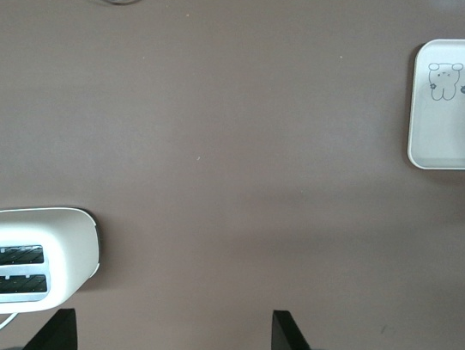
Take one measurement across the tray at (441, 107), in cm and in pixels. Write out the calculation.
True size ≈ 22.3 cm
Opposite edges: (436, 39), (436, 169)
Apparent size = 169 - 39 = 130 px
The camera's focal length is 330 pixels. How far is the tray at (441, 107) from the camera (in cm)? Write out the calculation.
Distance from the camera = focal length · true size / apparent size = 330 · 22.3 / 130 = 56.6 cm
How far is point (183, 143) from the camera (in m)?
0.594
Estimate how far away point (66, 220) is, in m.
0.515
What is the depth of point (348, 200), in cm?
60.6
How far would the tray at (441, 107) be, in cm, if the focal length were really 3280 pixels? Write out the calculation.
Distance from the camera = focal length · true size / apparent size = 3280 · 22.3 / 130 = 562.6 cm
